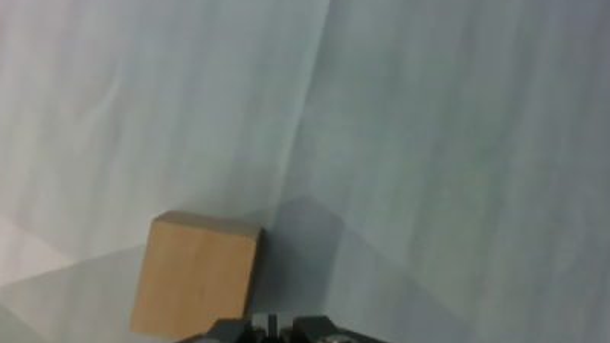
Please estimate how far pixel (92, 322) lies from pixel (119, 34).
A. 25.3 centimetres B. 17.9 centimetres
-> B
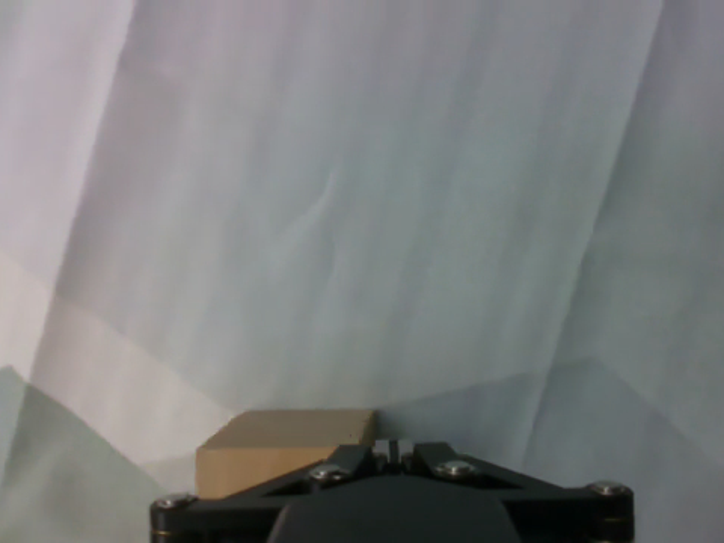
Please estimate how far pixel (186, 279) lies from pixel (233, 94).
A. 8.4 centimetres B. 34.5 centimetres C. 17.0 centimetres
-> A
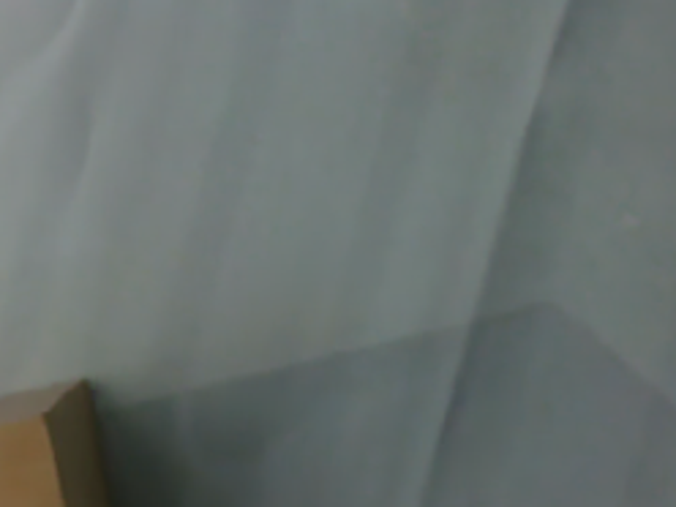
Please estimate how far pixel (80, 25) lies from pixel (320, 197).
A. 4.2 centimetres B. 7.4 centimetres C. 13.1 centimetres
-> B
